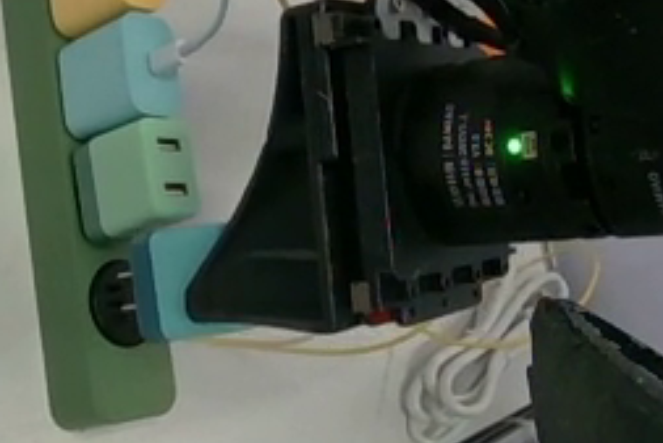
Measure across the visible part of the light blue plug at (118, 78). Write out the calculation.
Real size ≈ 4.1 cm
Opposite edges: (105, 24), (129, 121)
Size in pixels = √((129 − 105)² + (121 − 24)²) = 100 px
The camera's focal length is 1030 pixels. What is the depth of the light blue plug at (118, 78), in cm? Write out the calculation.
Depth = focal length × real size / size in pixels = 1030 × 4.1 / 100 = 42.2 cm
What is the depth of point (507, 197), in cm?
28.4
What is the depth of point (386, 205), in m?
0.29
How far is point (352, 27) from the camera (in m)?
0.30
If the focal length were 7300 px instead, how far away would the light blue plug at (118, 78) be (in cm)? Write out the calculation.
Depth = focal length × real size / size in pixels = 7300 × 4.1 / 100 = 299.3 cm
